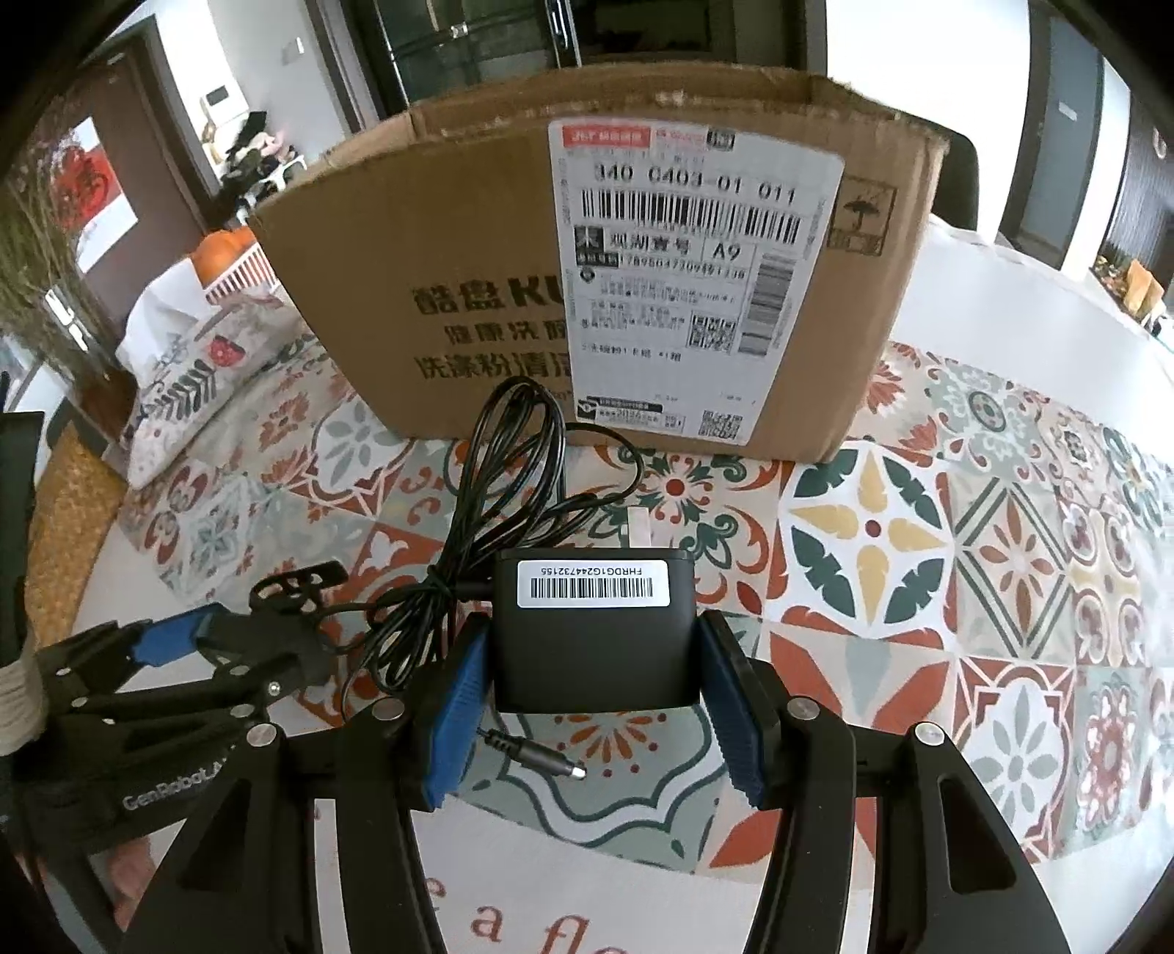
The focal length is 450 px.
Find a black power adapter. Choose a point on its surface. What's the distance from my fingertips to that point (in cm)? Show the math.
Where the fingertips would meet: at (597, 630), depth ≈ 12.9 cm
Black power adapter: at (593, 630), depth ≈ 10.5 cm
Forward = object depth − fingertip depth = 10.5 − 12.9 = -2.4 cm
Right of the fingertips ≈ -0.1 cm
Down from the fingertips ≈ -0.7 cm
Total distance = √(forward² + right² + down²) = √((-2.4)² + (-0.1)² + (-0.7)²) = 2.5 cm
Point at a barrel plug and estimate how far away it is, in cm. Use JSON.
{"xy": [544, 756], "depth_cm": 12.8}
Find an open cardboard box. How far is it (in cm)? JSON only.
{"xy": [478, 257], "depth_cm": 12.5}
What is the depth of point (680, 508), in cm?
19.2
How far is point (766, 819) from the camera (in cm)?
12.3
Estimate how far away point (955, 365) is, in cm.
21.4
